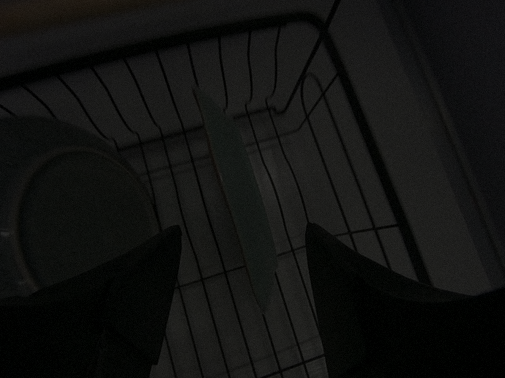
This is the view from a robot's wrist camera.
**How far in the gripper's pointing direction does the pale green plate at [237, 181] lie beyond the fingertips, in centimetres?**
~6.2 cm

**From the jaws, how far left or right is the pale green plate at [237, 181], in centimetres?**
left 0.6 cm

